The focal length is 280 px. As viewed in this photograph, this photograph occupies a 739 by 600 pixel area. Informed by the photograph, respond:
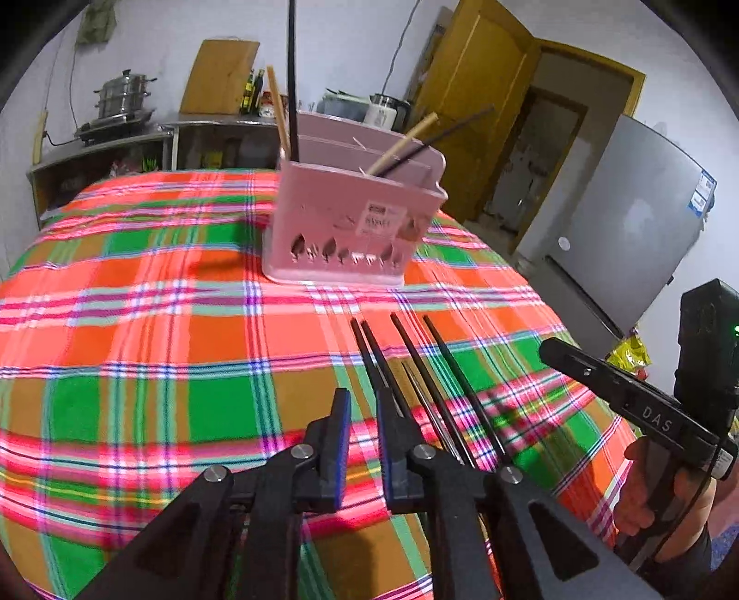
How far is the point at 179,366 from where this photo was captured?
0.155m

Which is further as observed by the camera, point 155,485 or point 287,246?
point 287,246

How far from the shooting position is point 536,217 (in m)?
2.475

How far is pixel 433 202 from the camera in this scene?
8.96 inches

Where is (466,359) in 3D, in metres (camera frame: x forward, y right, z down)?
(0.245, 0.090, 0.033)

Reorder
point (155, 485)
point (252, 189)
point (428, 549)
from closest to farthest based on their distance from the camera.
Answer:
1. point (155, 485)
2. point (428, 549)
3. point (252, 189)

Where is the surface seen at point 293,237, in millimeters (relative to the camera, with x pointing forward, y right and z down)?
(222, -60, -71)

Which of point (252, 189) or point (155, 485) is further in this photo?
point (252, 189)

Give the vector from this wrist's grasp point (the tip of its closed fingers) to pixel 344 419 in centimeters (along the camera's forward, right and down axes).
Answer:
(-3.3, -0.7, 0.0)

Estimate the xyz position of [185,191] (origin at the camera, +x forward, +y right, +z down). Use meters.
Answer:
(0.335, -0.275, -0.200)

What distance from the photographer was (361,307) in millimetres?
250

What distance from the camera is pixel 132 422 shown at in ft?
0.383

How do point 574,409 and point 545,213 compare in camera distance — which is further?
point 545,213

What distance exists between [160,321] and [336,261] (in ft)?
0.523

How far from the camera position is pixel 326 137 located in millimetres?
234

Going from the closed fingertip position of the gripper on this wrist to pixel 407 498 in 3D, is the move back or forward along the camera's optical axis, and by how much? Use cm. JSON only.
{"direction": "back", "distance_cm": 6.5}

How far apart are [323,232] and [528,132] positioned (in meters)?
3.890

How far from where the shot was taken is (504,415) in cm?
21.1

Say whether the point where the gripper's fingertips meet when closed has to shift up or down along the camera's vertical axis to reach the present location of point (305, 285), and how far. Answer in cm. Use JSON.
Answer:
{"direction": "up", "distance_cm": 6.9}

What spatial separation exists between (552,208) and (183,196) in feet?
10.103

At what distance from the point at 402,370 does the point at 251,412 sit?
0.114 metres

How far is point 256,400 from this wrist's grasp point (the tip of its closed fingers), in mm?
75

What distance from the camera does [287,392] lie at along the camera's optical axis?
0.566 feet

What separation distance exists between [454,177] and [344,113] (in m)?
0.848

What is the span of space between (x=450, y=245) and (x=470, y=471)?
0.399 m

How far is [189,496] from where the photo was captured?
0.053m

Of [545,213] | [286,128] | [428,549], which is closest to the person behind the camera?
[428,549]
